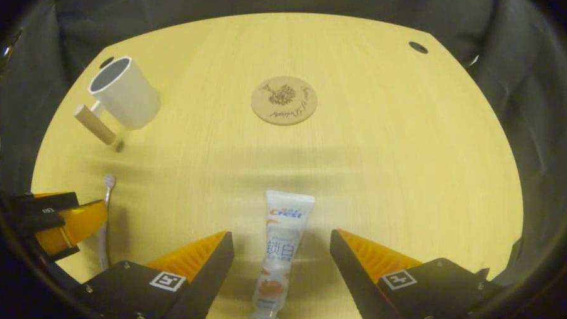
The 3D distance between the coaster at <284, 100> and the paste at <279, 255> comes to 23.2 centimetres.
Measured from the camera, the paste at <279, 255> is 17.7 centimetres away.
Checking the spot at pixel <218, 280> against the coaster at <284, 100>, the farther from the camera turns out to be the coaster at <284, 100>.
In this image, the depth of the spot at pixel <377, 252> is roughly 10.8 centimetres.
